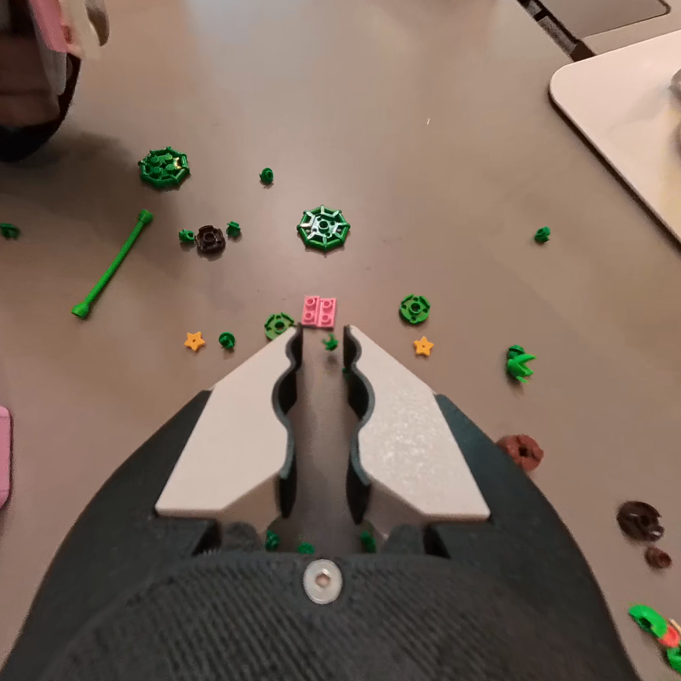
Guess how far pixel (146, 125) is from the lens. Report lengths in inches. 8.3 inches
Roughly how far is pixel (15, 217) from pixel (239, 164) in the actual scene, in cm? 13.1 centimetres
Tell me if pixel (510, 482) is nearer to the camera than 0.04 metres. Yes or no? No
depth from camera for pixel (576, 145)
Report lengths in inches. 9.1 inches
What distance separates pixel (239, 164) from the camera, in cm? 20.5 centimetres
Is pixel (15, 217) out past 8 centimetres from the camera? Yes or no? Yes
